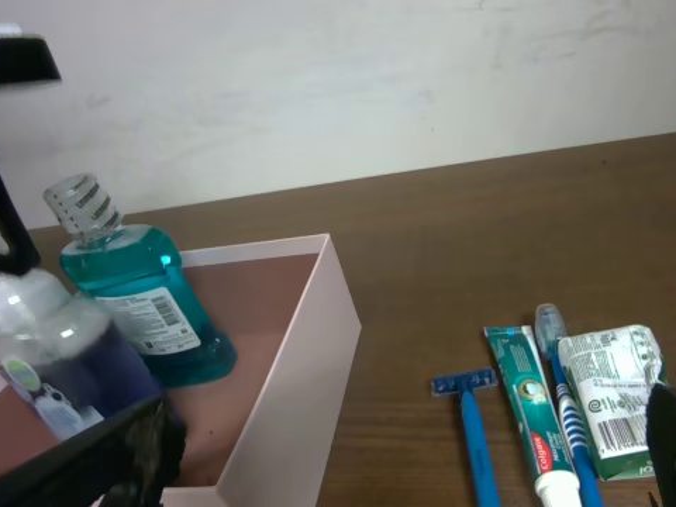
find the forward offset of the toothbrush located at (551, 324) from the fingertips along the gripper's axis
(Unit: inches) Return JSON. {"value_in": 7.4}
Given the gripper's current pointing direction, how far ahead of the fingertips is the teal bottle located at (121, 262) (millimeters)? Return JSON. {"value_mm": 190}
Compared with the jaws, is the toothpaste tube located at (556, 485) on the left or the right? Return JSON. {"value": "right"}
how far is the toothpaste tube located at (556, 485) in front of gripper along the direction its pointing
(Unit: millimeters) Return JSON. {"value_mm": 81}
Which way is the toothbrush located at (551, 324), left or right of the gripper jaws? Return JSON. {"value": "right"}
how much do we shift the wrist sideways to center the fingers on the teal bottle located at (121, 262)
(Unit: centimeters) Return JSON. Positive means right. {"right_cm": -17.5}
